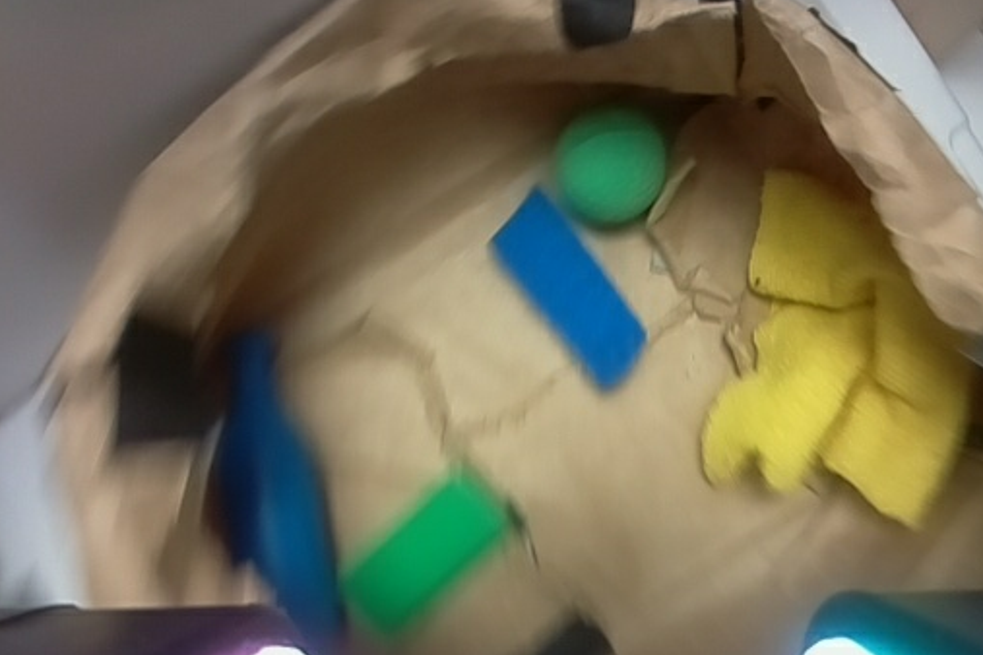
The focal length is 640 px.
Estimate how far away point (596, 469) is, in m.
0.238
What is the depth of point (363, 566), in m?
0.224
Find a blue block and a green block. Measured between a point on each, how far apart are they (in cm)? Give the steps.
Blue block: at (567, 287), depth ≈ 22.5 cm
Green block: at (429, 553), depth ≈ 22.3 cm
Gap in the image plane ≈ 10.5 cm
Depth gap = 22.5 - 22.3 = 0.2 cm
Straight-line distance = sqrt(gap in the image plane^2 + depth gap^2) = sqrt(10.5^2 + 0.2^2) = 10.5 cm
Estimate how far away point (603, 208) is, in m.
0.220
